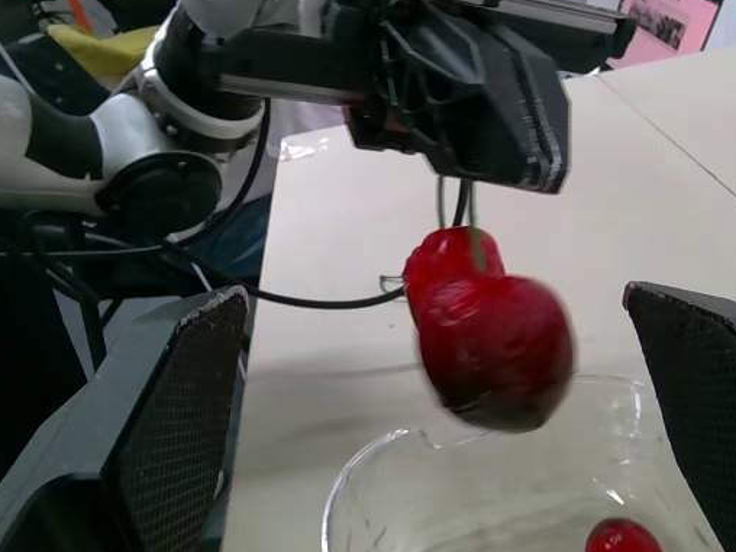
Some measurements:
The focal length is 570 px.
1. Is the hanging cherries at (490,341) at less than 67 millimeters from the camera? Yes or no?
No.
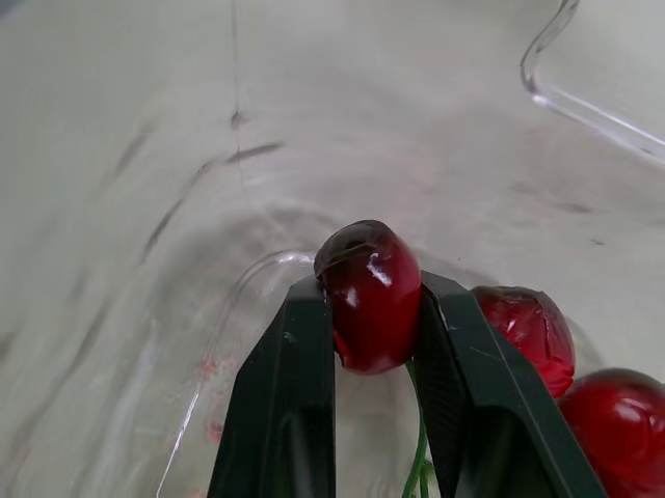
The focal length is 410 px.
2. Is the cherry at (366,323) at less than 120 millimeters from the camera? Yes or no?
Yes.
